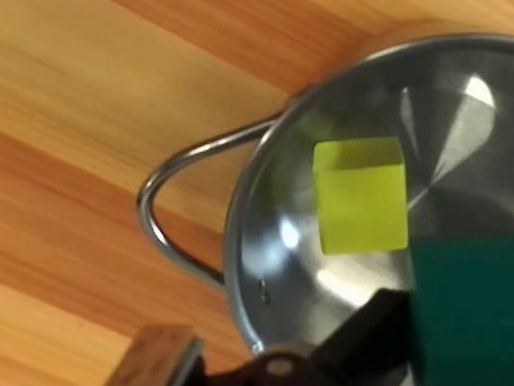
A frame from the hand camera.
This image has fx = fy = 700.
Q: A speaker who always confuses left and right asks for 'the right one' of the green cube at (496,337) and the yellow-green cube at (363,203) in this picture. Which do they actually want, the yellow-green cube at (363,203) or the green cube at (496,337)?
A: the yellow-green cube
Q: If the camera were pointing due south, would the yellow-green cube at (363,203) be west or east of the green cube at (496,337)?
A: east
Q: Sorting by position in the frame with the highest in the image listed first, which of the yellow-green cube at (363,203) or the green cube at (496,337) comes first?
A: the yellow-green cube
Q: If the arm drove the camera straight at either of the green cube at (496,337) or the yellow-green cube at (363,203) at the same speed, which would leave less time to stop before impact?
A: the green cube
